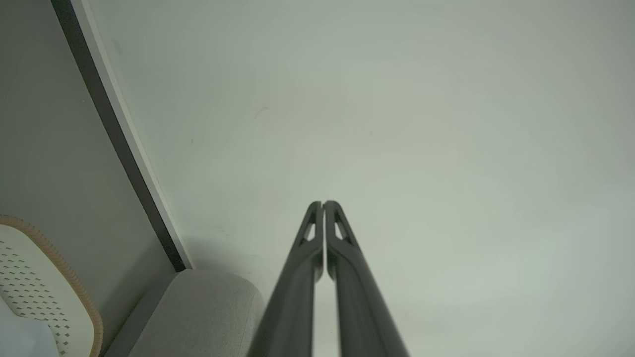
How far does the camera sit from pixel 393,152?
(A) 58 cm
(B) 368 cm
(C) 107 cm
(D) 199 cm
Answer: (A)
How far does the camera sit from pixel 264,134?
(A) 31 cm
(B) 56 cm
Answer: (B)
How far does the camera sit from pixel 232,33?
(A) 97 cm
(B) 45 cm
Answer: (B)
